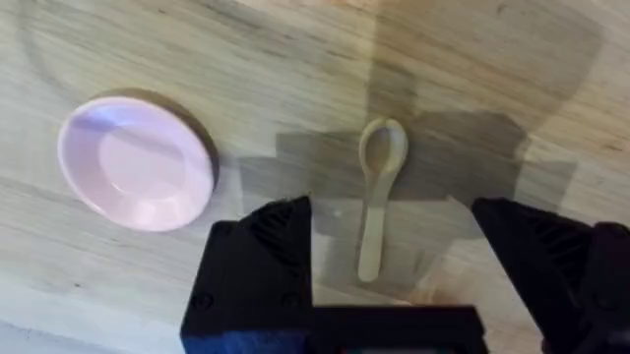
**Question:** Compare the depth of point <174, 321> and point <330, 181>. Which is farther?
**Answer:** Point <174, 321>.

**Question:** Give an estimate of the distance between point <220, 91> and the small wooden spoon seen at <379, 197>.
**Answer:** 104 mm.

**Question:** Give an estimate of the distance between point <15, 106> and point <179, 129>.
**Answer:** 88 mm.

